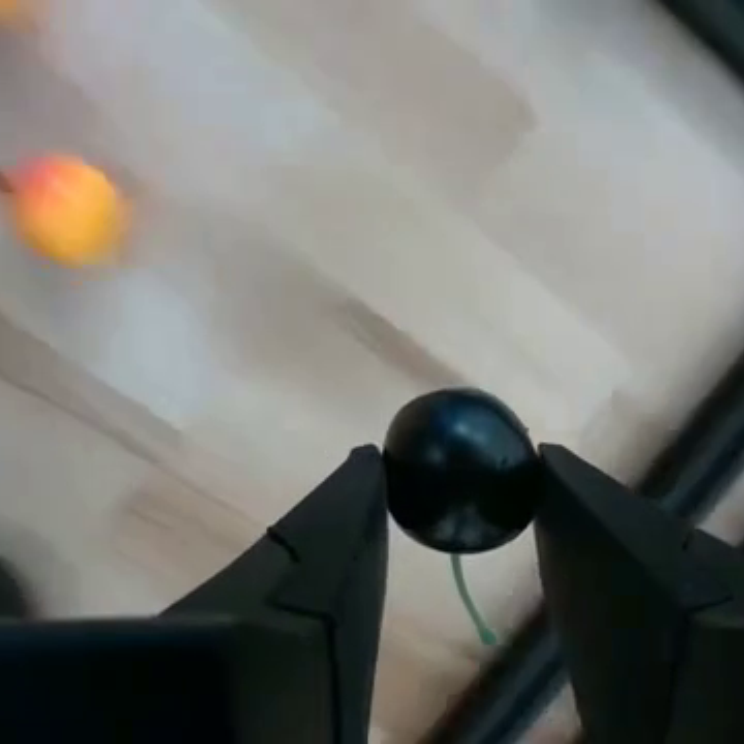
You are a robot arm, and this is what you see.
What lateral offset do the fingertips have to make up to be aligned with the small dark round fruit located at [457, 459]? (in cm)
Left: 0.4 cm.
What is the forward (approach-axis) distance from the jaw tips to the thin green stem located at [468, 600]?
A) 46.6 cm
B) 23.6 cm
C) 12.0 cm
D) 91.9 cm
C)
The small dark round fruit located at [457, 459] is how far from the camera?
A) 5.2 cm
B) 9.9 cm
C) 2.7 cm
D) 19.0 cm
B)
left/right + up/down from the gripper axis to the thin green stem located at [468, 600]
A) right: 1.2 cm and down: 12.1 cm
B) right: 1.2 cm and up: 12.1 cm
A)
